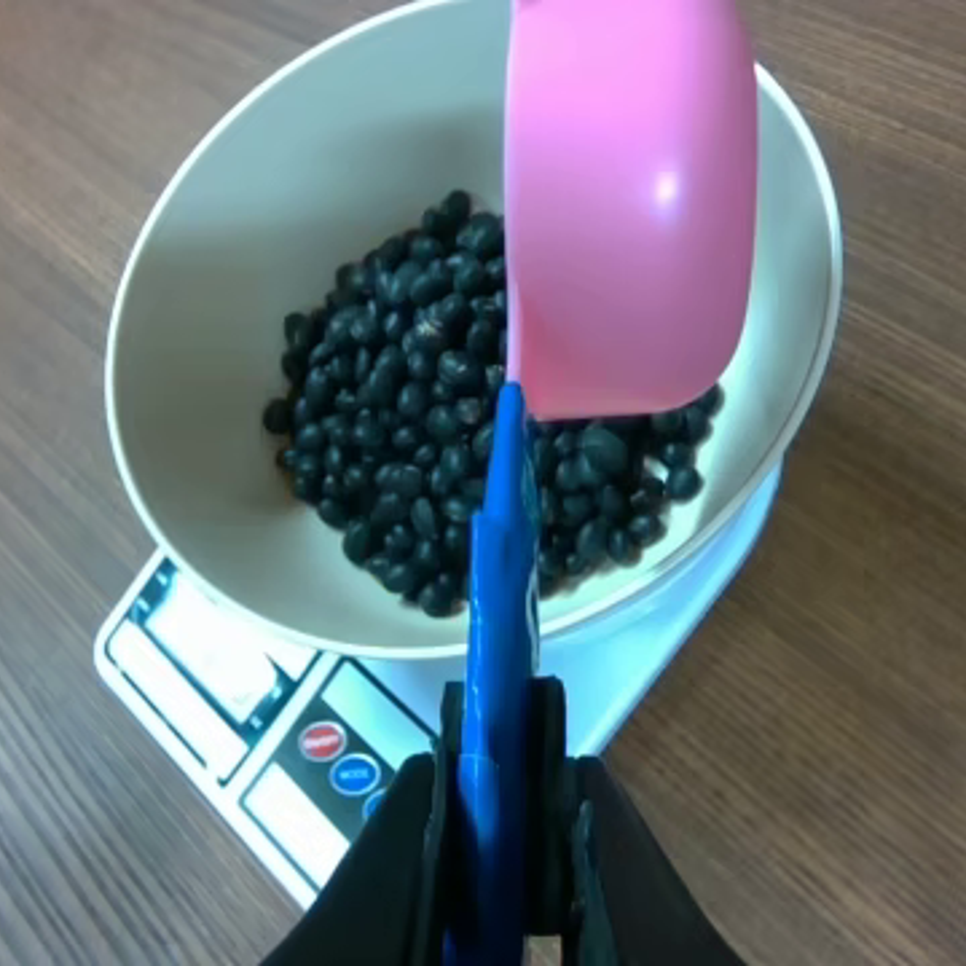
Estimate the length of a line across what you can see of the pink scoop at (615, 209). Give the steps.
Physical span ~ 3.5 cm
Opposite edges: (505, 209), (755, 209)
Span in pixels = 755 - 505 = 250 px
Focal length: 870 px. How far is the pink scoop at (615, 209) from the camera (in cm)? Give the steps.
Distance from the camera = focal length * physical span / span in pixels = 870 * 3.5 / 250 = 12.2 cm
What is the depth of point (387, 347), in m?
0.23
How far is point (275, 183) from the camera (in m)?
0.24
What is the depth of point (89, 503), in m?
0.33
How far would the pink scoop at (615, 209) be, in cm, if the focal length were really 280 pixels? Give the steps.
Distance from the camera = focal length * physical span / span in pixels = 280 * 3.5 / 250 = 3.9 cm
